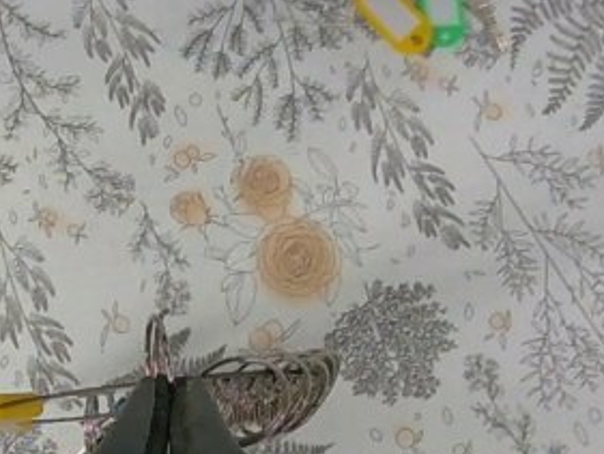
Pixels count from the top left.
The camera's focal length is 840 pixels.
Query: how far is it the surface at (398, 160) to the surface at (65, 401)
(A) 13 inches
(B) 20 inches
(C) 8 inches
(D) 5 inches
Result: (C)
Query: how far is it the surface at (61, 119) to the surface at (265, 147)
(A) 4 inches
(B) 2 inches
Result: (A)
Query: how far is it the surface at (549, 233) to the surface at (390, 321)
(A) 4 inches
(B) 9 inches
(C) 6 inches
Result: (A)
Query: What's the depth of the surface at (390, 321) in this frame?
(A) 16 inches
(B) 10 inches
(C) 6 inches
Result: (A)
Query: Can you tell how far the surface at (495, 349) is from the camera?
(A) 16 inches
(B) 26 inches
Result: (A)
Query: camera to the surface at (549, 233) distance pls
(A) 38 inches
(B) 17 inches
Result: (B)
